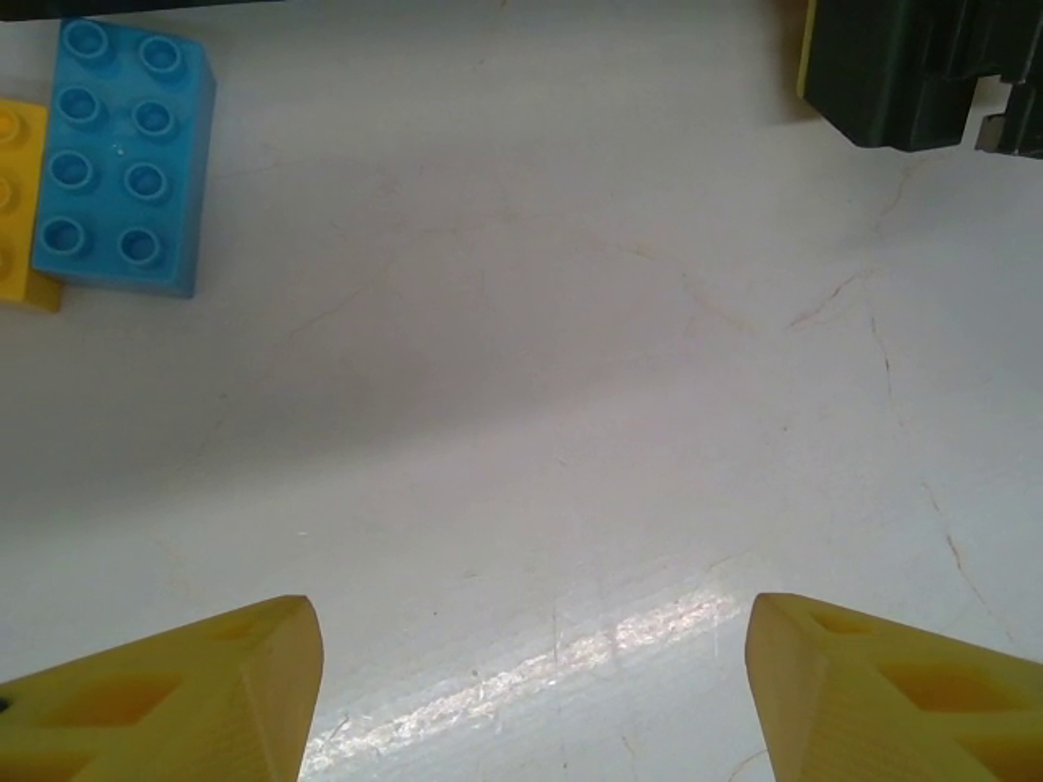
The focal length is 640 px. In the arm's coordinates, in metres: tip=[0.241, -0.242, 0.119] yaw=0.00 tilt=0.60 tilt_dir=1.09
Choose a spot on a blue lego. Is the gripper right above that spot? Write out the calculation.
Blue lego: at (127, 162)
Going straight down, the gripper lands at: (429, 535)
Error right in the image ≈ -0.078 m
Error up in the image ≈ 0.097 m
Image right, in the arm's axes = (cos(yaw), sin(yaw)) = (cos(0.00), sin(0.00)) = (1.000, 0.000)
Image up, in the arm's axes = (-sin(yaw), cos(yaw)) = (0.000, 1.000)
Move = error right × image right + error up × image up = -0.078 × (1.000, 0.000) + 0.097 × (0.000, 1.000) = (-0.078, 0.097) m
Target = tip + move = (0.241, -0.242) + (-0.078, 0.097) = (0.163, -0.145) m
Distance to move = √((-0.078)² + 0.097²) = 0.124 m
Lined up (within 0.02 m)? 0.124 ≥ 0.02, so no
